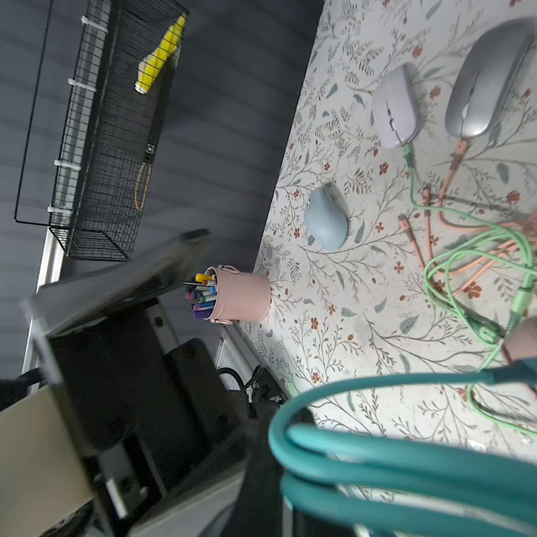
**Question:** How about the light blue mouse, does it exceed 11cm across? Answer yes or no.
**Answer:** No

**Question:** I'm curious how long the light blue mouse is.
**Answer:** About 9.3cm.

**Question:** Estimate the distance between the camera and the pen cup.
**Answer:** Its depth is about 61.3cm.

